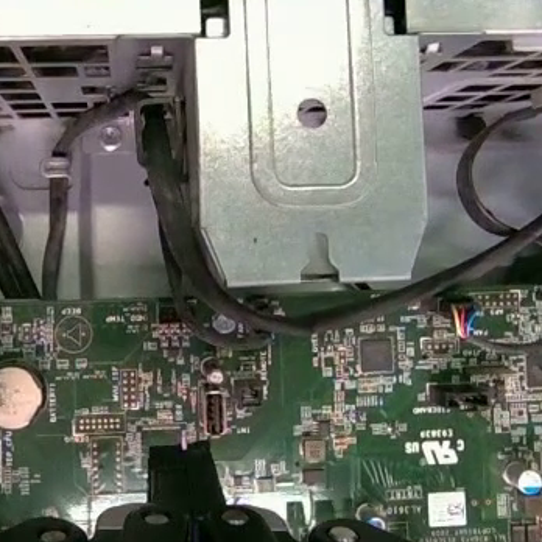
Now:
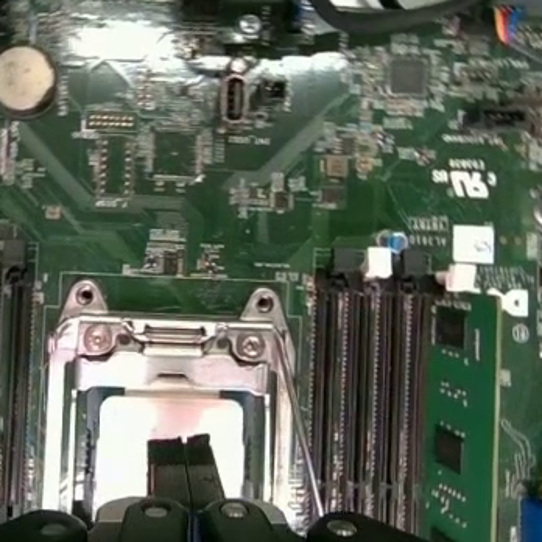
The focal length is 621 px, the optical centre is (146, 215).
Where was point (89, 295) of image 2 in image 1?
out of view
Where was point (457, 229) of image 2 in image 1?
[431, 496]
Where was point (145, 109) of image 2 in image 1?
[131, 410]
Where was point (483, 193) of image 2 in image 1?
[453, 460]
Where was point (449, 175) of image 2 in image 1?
[420, 445]
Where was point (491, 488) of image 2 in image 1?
out of view
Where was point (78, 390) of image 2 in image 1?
out of view
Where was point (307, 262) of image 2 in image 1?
hidden
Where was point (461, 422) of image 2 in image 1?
out of view
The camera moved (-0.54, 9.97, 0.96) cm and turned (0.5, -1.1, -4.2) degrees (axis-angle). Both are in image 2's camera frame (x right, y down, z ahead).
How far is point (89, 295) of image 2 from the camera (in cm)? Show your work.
In image 1: out of view, so can't triangulate
Depth ≈ 19.3 cm
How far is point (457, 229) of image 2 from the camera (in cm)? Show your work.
In image 1: (431, 496)
Lens distortion: small
Without the rotation = (431, 496) rotated by (-0.5, 1.1, 4.2) degrees = (425, 526)
Shift in y = 526 − 229 = 297 px
Pixels from centre = 526 − 215 = 311 px
Depth = (focal length × move down − pixels from centre × move ahead) ÷ shift = (621 × 9.97 − 311 × 0.96) ÷ 297 = (6191.37 − 298.56) ÷ 297 = 5892.81 ÷ 297 = 19.8 cm
